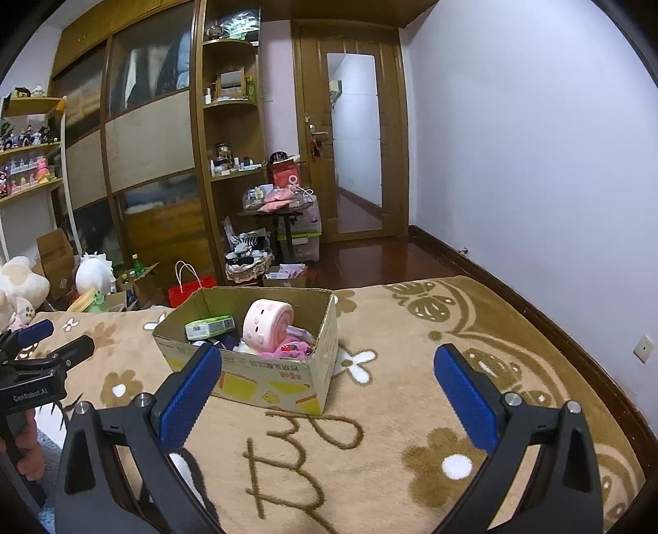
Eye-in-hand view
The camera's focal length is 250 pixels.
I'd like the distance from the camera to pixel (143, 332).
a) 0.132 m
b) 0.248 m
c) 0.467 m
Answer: c
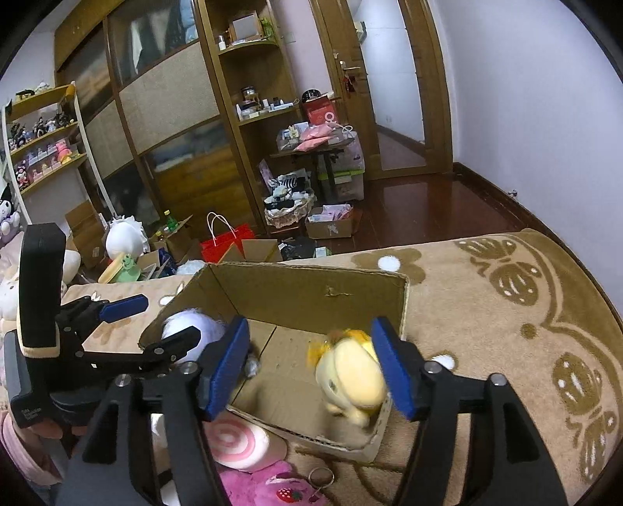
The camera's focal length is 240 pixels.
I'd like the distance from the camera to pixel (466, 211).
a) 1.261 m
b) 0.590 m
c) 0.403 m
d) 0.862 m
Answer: a
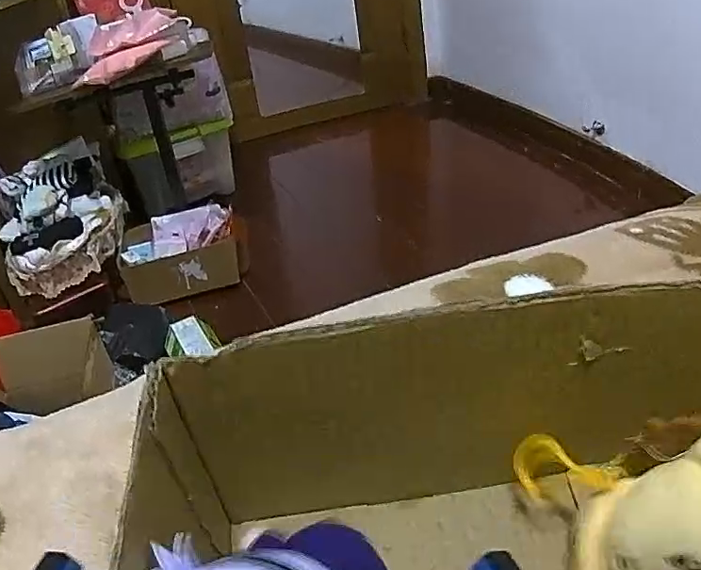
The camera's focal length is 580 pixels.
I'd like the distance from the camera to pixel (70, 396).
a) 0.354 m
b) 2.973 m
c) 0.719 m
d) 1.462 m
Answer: c
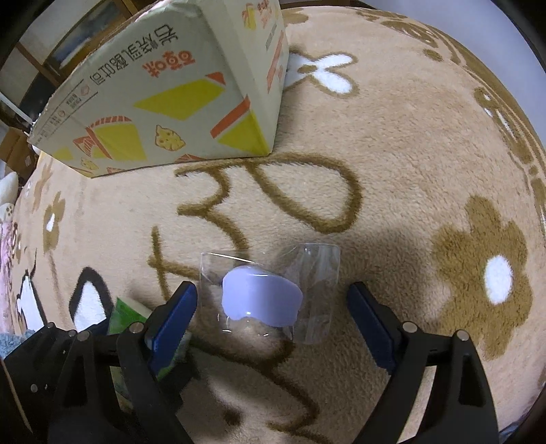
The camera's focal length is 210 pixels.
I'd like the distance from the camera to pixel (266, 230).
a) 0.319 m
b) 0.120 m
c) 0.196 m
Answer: b
